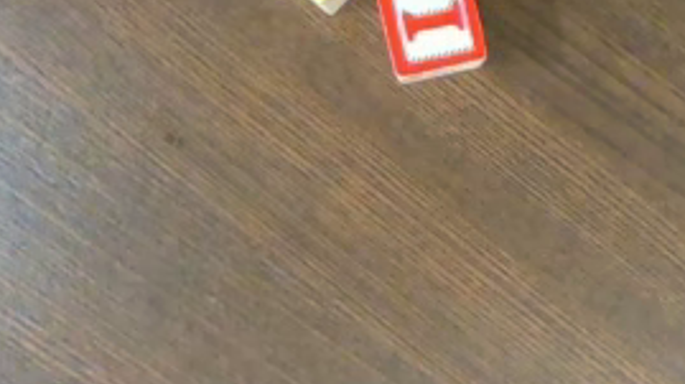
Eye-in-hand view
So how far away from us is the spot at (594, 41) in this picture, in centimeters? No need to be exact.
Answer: 28
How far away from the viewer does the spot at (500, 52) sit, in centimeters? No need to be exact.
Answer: 28
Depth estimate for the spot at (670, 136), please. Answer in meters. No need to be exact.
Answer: 0.28
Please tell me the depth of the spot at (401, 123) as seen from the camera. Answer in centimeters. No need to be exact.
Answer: 29
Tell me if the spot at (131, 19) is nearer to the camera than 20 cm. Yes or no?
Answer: no
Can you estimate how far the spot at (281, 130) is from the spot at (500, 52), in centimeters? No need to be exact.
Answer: 8
